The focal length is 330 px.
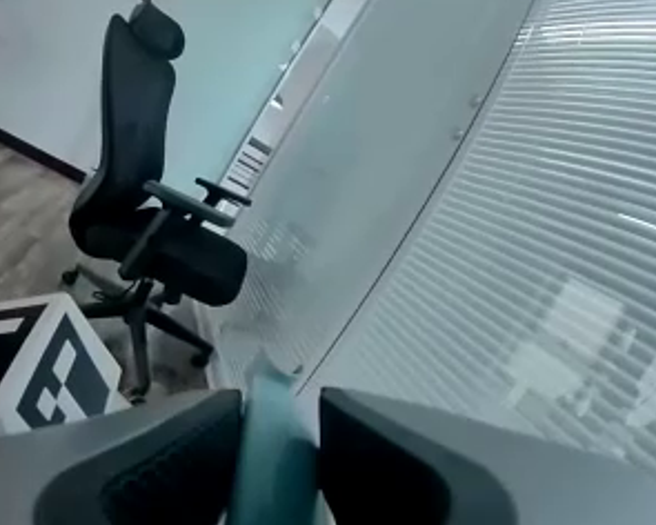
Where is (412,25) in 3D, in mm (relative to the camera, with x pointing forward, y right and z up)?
(1135, 355, 921)

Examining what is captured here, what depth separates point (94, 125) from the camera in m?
2.076

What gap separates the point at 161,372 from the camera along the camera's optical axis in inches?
44.79

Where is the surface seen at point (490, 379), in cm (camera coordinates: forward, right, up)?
(54.8, 28.1, -20.2)

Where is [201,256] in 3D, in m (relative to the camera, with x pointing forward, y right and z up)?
(1.028, -0.406, 0.015)

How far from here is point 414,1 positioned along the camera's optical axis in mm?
1193

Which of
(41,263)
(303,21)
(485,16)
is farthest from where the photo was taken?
(303,21)

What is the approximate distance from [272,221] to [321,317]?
0.633m

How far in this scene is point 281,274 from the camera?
1.187 m

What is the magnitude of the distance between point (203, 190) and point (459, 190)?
2.404 m

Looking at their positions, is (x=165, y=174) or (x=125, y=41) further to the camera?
(x=165, y=174)

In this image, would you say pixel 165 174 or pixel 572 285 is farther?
pixel 165 174

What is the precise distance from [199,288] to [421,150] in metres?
0.760

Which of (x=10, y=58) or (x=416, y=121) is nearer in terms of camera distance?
(x=416, y=121)

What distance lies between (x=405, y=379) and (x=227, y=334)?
2.791 ft

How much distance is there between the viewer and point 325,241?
105.3cm

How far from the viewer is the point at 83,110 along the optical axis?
1.991 meters

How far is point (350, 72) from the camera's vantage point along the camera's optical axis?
1403 mm

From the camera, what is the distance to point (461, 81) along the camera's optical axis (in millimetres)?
838

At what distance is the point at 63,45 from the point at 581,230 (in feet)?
10.080

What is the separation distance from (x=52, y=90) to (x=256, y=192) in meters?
1.901

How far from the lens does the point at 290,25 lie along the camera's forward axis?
2410mm

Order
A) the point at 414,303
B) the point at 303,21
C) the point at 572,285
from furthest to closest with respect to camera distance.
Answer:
1. the point at 303,21
2. the point at 414,303
3. the point at 572,285
